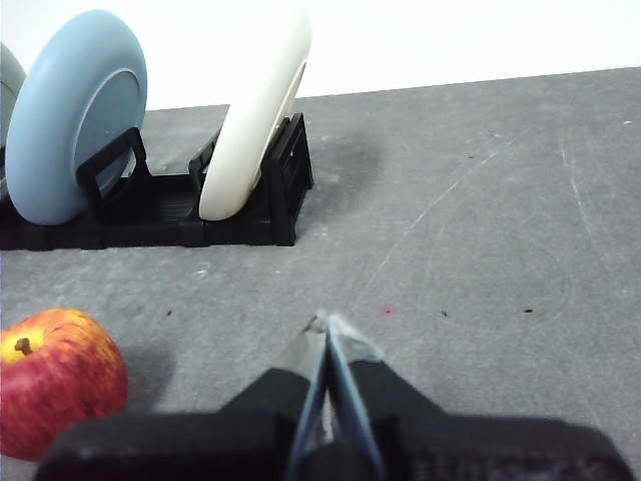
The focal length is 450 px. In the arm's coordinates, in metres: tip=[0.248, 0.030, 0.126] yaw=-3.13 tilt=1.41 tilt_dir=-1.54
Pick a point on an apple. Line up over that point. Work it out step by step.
Apple: at (56, 376)
Where the gripper would land: below the picture
Gap right in the picture ≈ -0.130 m
Gap up in the picture ≈ 0.047 m
Picture right, in the arm's axes = (cos(yaw), sin(yaw)) = (cos(-3.13), sin(-3.13)) = (-1.000, -0.012)
Picture up, in the arm's axes = (-sin(yaw), cos(yaw)) = (0.012, -1.000)
Move = gap right · picture right + gap up · picture up = -0.130 · (-1.000, -0.012) + 0.047 · (0.012, -1.000) = (0.131, -0.045) m
Target = tip + move = (0.248, 0.030) + (0.131, -0.045) = (0.379, -0.015) m
Distance to move = √(0.131² + (-0.045)²) = 0.139 m
Lined up before moving (within 0.02 m)? 0.139 ≥ 0.02, so no
